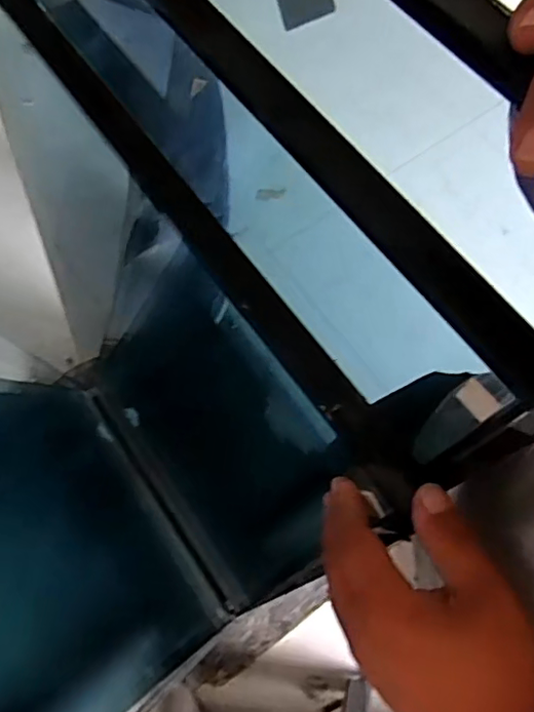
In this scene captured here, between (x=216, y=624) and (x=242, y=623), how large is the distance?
6.1 centimetres

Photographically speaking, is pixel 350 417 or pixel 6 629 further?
pixel 6 629

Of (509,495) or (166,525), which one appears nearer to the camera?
(509,495)

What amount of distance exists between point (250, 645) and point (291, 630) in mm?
99

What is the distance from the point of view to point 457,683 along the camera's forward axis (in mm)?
293

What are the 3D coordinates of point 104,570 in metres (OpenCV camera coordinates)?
(-0.372, 0.490, 1.342)

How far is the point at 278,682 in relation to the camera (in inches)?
51.96

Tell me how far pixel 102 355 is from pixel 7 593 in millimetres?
681

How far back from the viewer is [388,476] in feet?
1.16

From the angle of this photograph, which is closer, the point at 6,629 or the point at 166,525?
the point at 6,629

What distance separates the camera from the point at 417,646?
30.5 cm

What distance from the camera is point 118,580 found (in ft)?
4.41

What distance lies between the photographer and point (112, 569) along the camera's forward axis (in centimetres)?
135.2

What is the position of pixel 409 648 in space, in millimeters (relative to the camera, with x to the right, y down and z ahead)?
(74, 152, 307)

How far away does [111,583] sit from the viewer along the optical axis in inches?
52.38

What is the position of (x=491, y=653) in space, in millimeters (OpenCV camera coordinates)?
(111, 146, 290)

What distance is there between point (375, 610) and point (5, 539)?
1.17 metres

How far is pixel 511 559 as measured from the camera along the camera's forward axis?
333 mm

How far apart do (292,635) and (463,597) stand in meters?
1.17

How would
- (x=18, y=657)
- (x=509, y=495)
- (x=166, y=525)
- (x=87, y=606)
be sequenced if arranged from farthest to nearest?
(x=166, y=525) > (x=87, y=606) > (x=18, y=657) > (x=509, y=495)

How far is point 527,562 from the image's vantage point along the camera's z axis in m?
0.33

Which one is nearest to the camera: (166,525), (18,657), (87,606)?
(18,657)

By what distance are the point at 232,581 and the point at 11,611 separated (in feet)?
1.54
